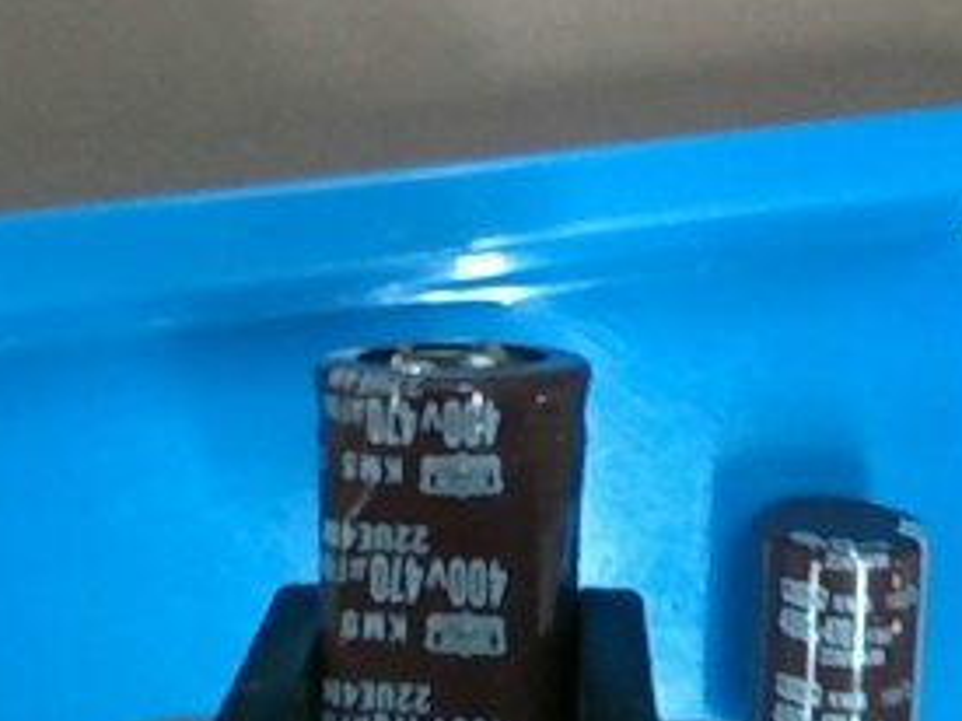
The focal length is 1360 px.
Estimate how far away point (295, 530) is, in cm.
23.0
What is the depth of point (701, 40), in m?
0.236
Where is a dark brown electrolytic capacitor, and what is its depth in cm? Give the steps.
Position in the image: (446, 435)
Endpoints: (323, 659), (571, 659)
Size in the image = 571 − 323 = 248 px
Physical size ≈ 2.5 cm
Depth = focal length × physical size / size in the image = 1360 × 2.5 / 248 = 13.7 cm
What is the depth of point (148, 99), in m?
0.220
